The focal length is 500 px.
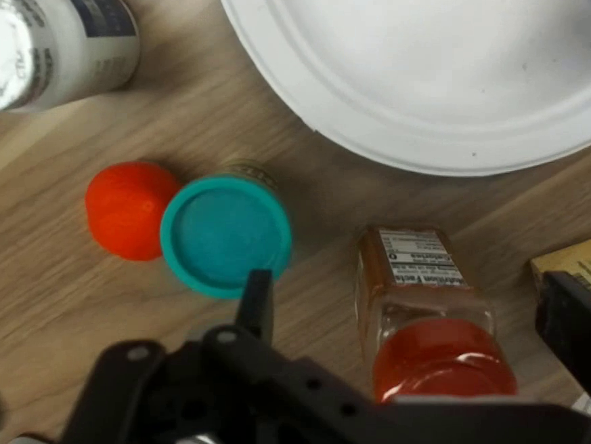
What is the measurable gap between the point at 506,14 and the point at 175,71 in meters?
0.145

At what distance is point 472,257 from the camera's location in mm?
250

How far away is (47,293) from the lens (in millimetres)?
268

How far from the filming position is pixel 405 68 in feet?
0.707

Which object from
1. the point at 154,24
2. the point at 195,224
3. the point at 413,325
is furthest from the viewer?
the point at 154,24

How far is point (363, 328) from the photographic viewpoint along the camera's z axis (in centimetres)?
19.5

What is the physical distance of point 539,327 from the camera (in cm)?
15.7

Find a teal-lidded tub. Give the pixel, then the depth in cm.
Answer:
(227,234), 19.5 cm

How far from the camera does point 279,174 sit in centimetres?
23.8

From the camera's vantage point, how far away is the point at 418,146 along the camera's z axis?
0.211 m

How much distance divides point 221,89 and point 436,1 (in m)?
0.101

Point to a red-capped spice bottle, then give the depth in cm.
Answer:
(420,290), 17.5 cm

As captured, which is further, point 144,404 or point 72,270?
point 72,270

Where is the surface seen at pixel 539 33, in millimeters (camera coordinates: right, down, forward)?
(105, -81, 209)

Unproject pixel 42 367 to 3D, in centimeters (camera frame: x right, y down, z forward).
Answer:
(-14.2, 8.2, 28.6)

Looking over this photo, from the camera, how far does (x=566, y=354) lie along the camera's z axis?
140 millimetres

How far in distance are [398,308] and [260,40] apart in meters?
0.116

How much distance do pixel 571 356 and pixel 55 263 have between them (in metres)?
0.237

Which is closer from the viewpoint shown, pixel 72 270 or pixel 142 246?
pixel 142 246
